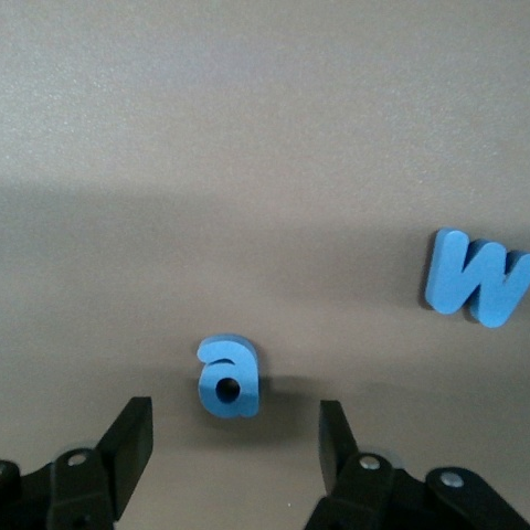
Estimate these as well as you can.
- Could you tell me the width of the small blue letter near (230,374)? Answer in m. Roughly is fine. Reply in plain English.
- In reality, the small blue letter near (230,374) is 0.02 m wide.
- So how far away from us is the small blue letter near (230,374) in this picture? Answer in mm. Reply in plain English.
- From the lens, the small blue letter near (230,374) is about 169 mm away.
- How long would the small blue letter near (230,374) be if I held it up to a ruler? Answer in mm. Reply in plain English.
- From one end to the other, the small blue letter near (230,374) is roughly 34 mm.
